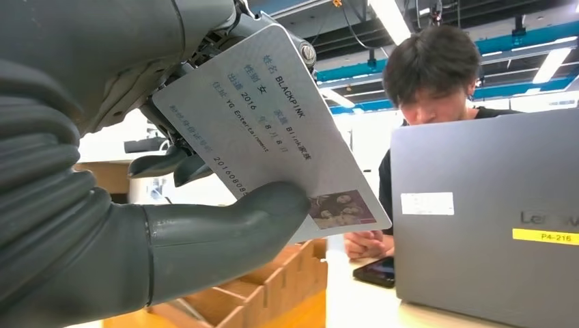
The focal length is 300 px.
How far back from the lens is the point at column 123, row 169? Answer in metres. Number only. 1.173
